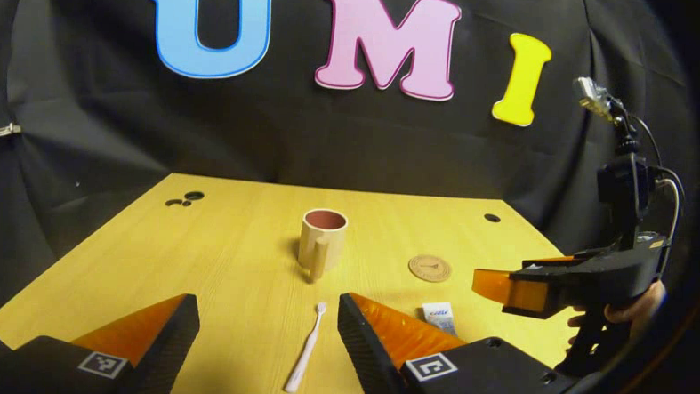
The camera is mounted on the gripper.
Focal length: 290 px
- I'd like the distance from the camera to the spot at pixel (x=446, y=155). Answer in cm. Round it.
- 77 centimetres
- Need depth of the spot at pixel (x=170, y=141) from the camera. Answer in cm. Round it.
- 64 centimetres
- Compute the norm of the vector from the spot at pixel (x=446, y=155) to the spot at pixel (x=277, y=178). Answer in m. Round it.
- 0.48 metres
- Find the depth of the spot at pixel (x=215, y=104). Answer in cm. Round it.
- 61 centimetres
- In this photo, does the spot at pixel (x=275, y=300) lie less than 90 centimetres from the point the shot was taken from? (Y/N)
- Y
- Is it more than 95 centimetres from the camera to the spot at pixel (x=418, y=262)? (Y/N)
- N
